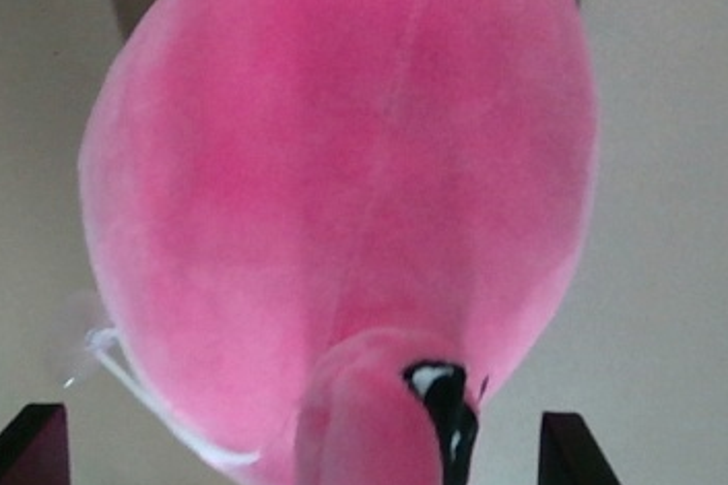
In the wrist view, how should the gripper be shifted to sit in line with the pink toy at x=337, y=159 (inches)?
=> right by 0.3 / up by 2.4
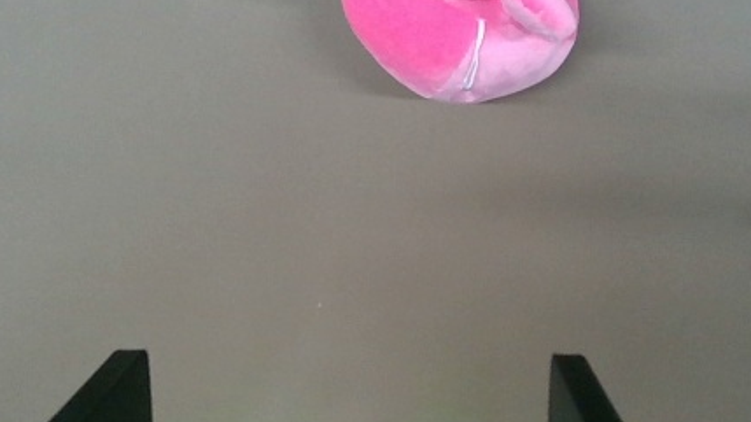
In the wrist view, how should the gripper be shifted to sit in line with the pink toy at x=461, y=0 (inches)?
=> right by 2.2 / up by 5.1
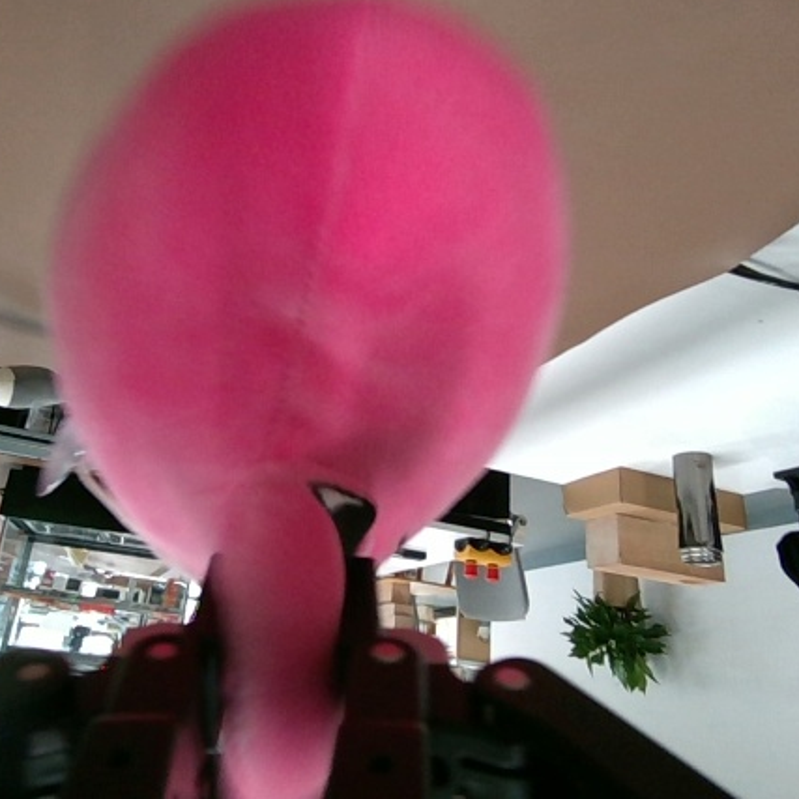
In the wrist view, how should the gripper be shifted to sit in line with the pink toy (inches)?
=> right by 0.1 / up by 3.3
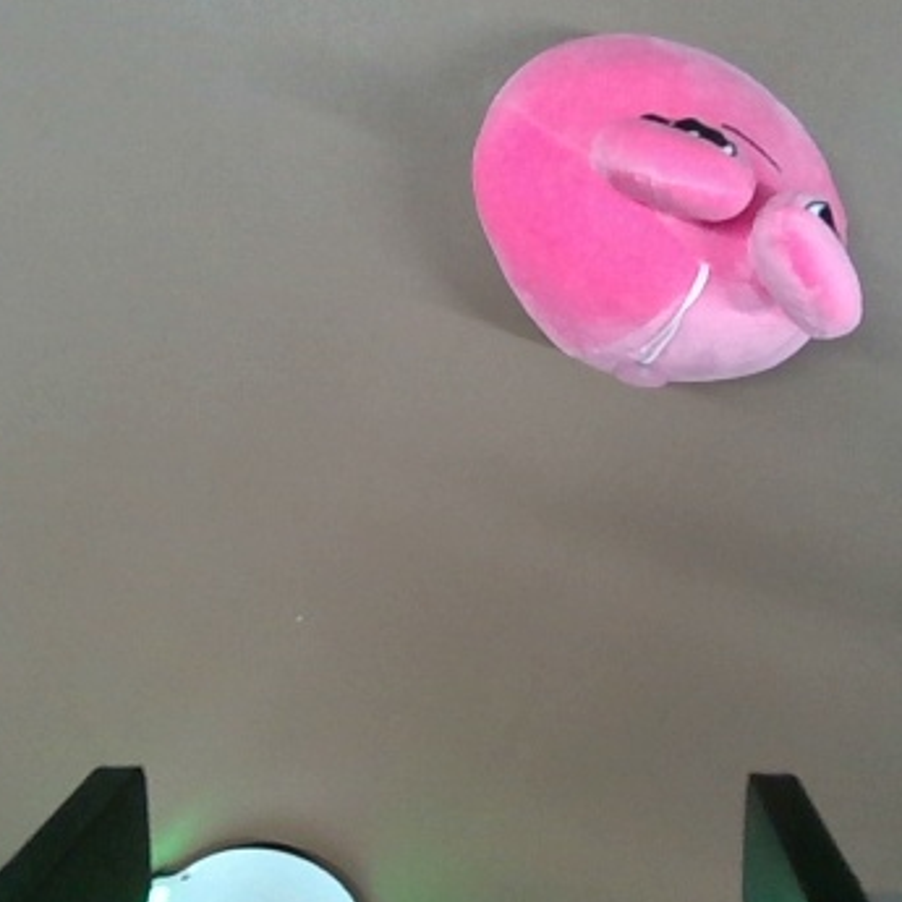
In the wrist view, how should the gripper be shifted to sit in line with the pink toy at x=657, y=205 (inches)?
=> right by 2.6 / up by 5.4
